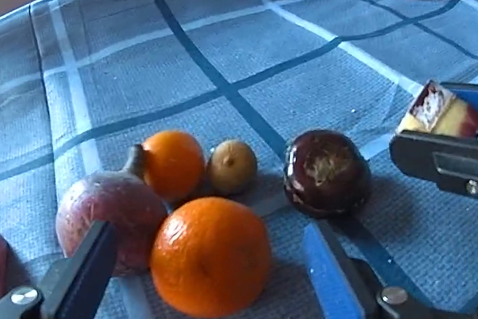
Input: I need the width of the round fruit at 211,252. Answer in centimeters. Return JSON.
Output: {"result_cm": 4.3}
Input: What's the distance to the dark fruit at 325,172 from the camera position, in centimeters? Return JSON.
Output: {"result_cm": 14.7}
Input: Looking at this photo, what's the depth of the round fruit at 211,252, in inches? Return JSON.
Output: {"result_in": 4.4}
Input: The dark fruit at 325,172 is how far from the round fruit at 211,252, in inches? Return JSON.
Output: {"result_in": 2.6}
